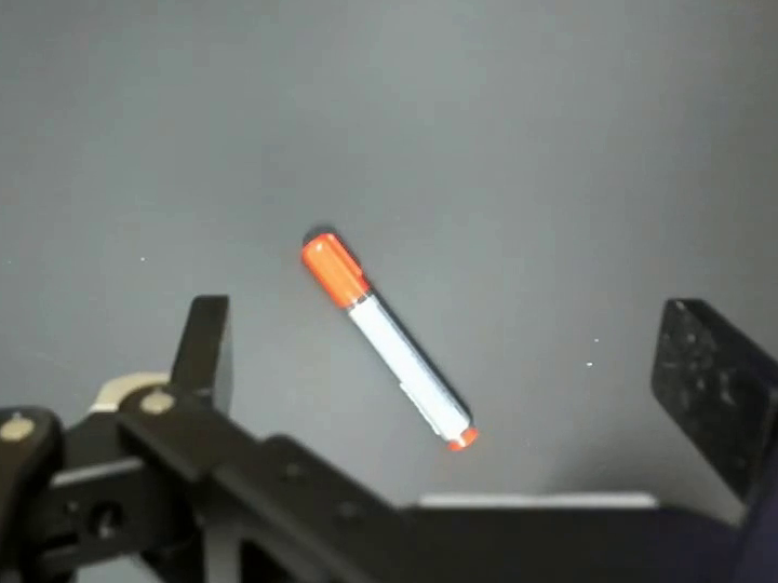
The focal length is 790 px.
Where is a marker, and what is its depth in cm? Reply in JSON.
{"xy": [332, 265], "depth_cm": 39.7}
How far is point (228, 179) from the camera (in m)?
0.409
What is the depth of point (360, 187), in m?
0.407
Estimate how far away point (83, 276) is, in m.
0.416
